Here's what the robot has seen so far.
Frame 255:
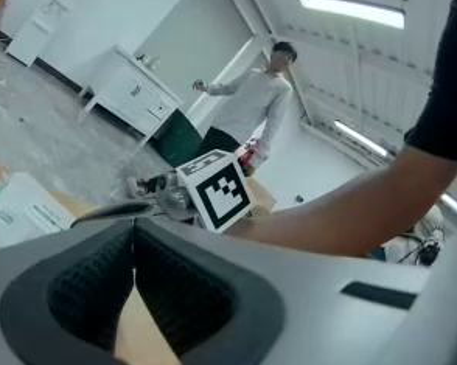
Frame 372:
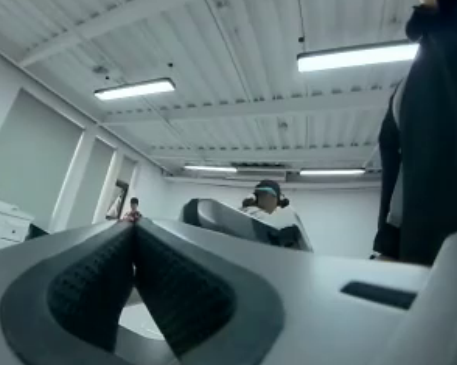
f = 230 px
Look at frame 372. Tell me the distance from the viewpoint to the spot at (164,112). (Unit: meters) I'd estimate 3.60 m.
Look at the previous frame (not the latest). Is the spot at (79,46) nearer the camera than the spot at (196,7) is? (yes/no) yes
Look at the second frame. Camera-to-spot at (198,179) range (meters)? 5.64 m.
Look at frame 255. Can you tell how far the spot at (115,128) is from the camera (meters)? Around 2.59 m.
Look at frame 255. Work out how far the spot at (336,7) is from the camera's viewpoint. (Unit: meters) I'd estimate 2.14 m.
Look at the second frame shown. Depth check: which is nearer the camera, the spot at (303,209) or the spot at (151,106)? It looks like the spot at (151,106) is nearer.
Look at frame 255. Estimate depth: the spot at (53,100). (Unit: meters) It's about 1.60 m away.
